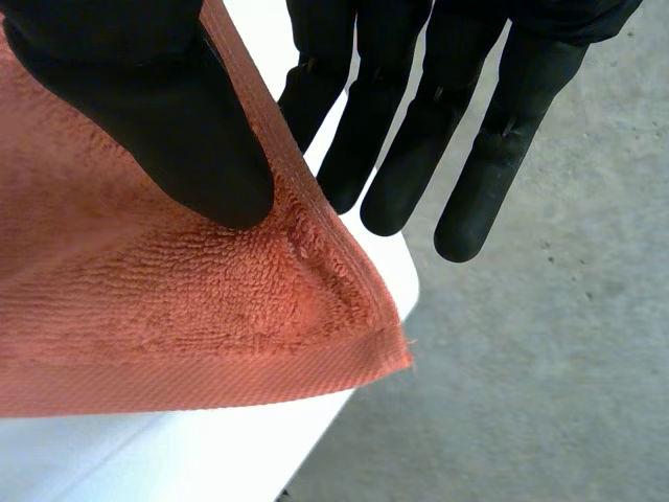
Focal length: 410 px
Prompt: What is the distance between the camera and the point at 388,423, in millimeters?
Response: 905 mm

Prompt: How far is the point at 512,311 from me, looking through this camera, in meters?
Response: 0.670 m

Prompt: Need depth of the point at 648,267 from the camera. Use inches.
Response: 21.9 in

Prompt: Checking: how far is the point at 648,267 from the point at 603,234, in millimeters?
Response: 71 mm

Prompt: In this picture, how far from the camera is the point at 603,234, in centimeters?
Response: 56.8 cm

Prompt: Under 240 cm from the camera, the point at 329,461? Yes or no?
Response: yes

